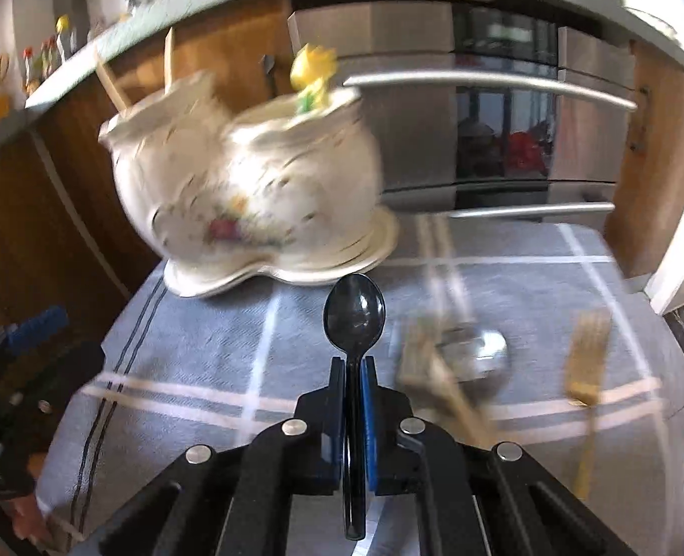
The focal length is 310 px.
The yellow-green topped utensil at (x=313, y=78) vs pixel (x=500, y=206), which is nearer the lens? The yellow-green topped utensil at (x=313, y=78)
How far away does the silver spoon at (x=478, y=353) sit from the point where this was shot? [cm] 15.0 cm
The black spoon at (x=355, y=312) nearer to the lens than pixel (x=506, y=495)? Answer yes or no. No
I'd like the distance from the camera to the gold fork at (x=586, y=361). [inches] 5.3 in
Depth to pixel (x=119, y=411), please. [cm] 16.3 cm
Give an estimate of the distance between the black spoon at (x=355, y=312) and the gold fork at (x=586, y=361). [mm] 142 mm
